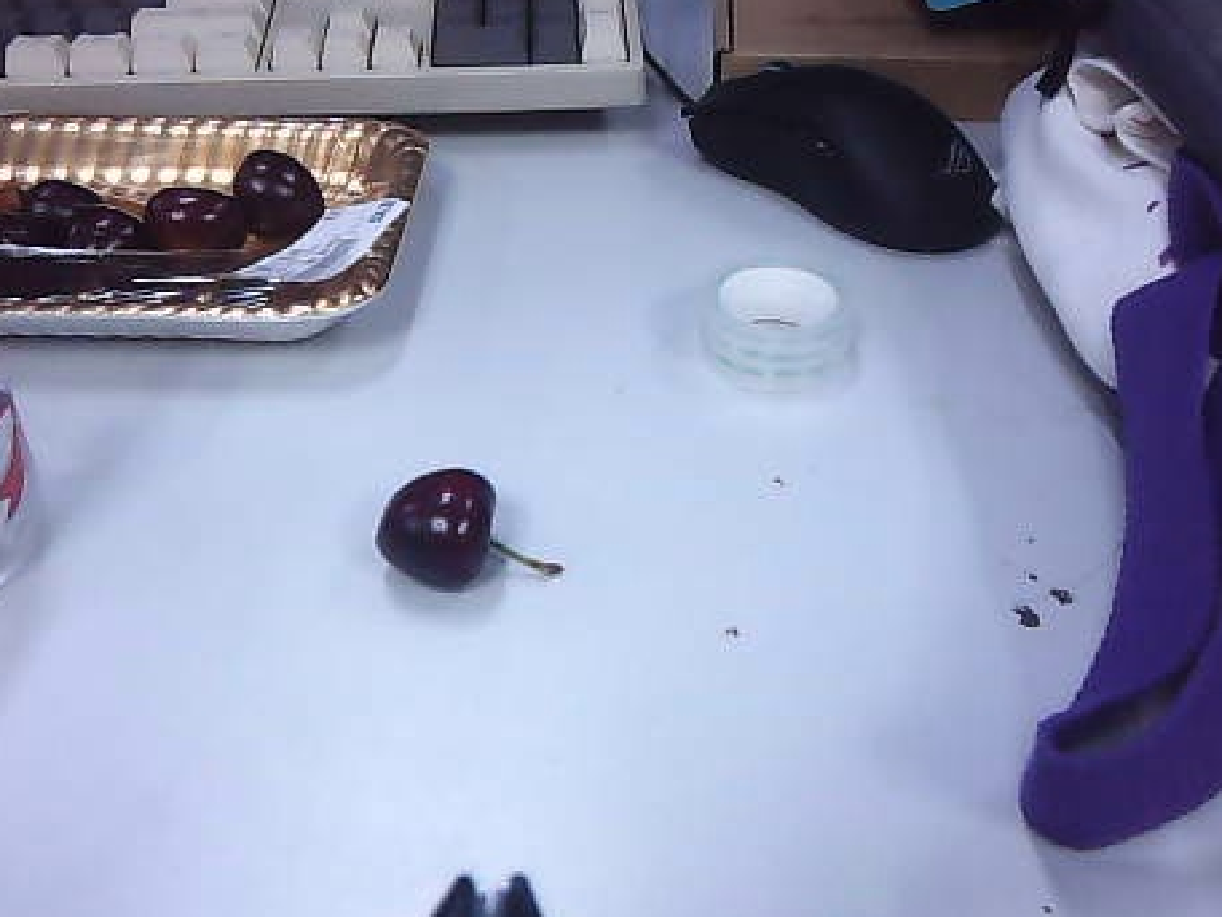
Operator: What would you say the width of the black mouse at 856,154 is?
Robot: 5.6 centimetres
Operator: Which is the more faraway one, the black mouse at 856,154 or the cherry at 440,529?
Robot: The black mouse
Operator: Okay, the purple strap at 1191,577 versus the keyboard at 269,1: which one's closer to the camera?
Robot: The purple strap
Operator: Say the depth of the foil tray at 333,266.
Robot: 37.0 centimetres
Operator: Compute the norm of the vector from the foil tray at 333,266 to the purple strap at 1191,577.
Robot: 24.7 centimetres
